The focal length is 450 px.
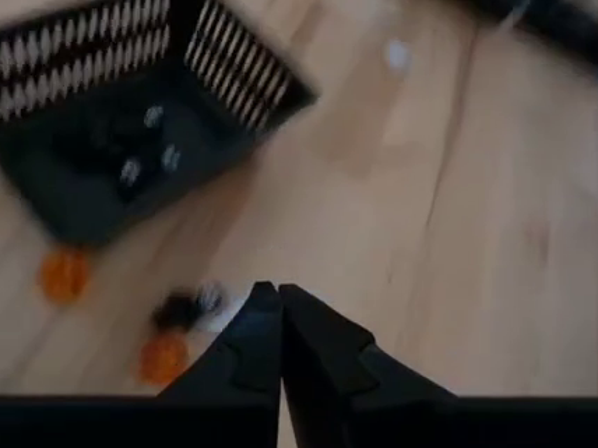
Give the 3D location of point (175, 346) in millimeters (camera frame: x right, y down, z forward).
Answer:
(-59, 58, 207)

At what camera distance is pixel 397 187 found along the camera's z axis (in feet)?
1.04

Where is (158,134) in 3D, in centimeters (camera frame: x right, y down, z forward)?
(-8.3, -5.2, 25.8)

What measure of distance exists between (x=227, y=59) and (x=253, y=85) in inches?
0.94

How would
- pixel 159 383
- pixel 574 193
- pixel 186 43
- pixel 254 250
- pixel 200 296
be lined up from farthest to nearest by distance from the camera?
1. pixel 574 193
2. pixel 186 43
3. pixel 254 250
4. pixel 200 296
5. pixel 159 383

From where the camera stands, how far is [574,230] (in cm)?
36.4

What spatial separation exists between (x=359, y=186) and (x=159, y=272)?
145 millimetres

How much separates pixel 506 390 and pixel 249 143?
20.4 centimetres

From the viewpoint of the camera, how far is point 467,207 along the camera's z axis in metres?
0.33

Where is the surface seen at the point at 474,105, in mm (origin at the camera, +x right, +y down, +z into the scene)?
(144, -99, 396)

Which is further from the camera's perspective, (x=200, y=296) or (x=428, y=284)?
(x=428, y=284)

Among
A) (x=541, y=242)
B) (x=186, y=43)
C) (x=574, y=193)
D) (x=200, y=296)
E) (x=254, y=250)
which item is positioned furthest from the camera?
(x=574, y=193)

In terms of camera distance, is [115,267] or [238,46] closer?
[115,267]

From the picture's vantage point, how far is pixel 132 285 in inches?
8.63

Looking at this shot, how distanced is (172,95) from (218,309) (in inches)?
5.53

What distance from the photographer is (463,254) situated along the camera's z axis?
31.1 cm

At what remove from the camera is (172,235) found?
24.0 cm

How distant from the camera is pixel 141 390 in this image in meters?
0.20

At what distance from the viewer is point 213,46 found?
10.74 inches

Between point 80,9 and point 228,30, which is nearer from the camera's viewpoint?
point 80,9

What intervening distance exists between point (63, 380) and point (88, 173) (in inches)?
4.20

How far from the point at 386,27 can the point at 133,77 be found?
0.772ft

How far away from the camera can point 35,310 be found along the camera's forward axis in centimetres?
19.7
